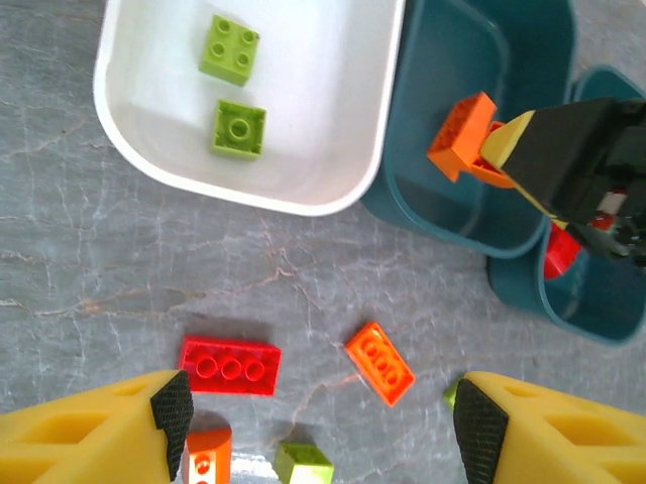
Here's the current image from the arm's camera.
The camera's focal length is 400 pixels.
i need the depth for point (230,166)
Somewhere near 27.5 centimetres.
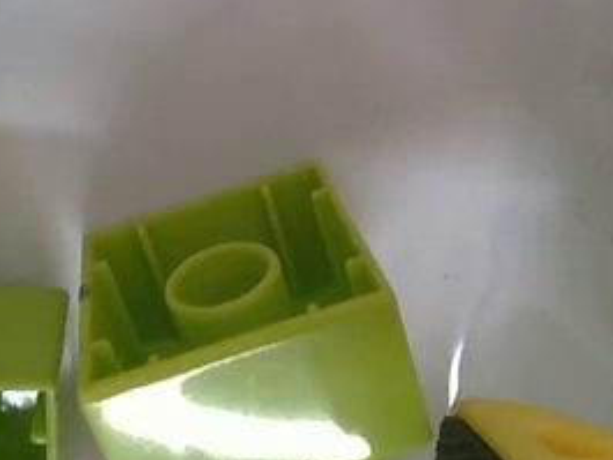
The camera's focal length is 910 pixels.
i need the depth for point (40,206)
Somewhere near 11.1 centimetres.
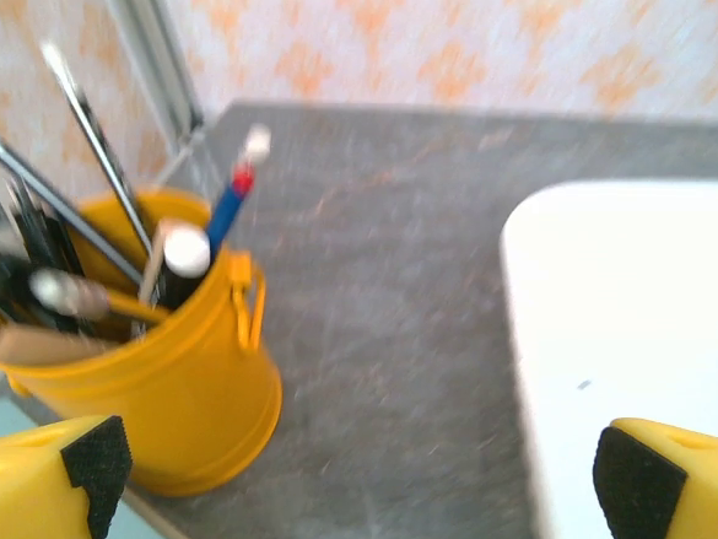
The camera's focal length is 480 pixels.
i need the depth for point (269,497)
Somewhere near 23.1 centimetres.
